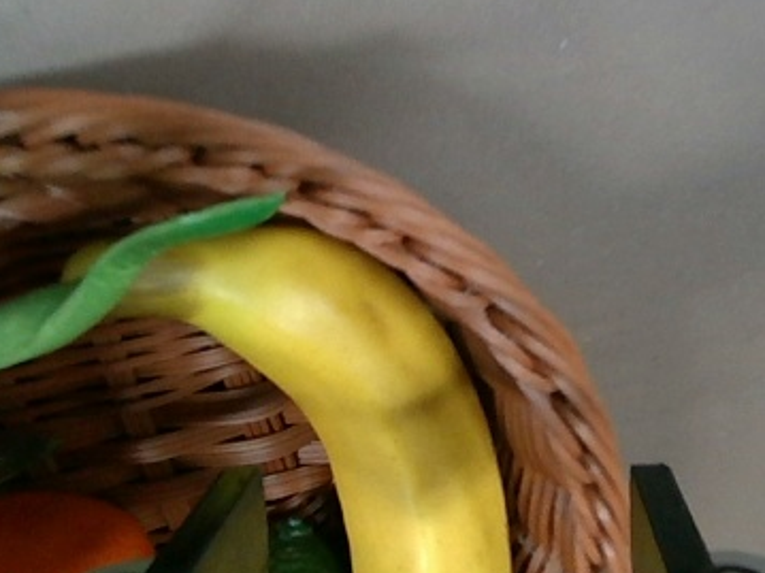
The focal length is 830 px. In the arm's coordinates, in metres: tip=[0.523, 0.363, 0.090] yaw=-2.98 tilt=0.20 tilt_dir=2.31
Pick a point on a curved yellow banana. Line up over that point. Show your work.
Curved yellow banana: at (401, 467)
Spot straight below the gripper: (438, 401)
Error right in the picture ≈ -0.010 m
Error up in the picture ≈ -0.016 m
Picture right, in the arm's axes = (cos(yaw), sin(yaw)) = (cos(-2.98), sin(-2.98)) = (-0.987, -0.161)
Picture up, in the arm's axes = (-sin(yaw), cos(yaw)) = (0.161, -0.987)
Move = error right · picture right + error up · picture up = -0.010 · (-0.987, -0.161) + (-0.016) · (0.161, -0.987) = (0.007, 0.017) m
New position = tip + move = (0.523, 0.363) + (0.007, 0.017) = (0.530, 0.380) m
Length of the move = √(0.007² + 0.017²) = 0.018 m
Lined up to begin with (within 0.02 m)? 0.018 < 0.02, so yes
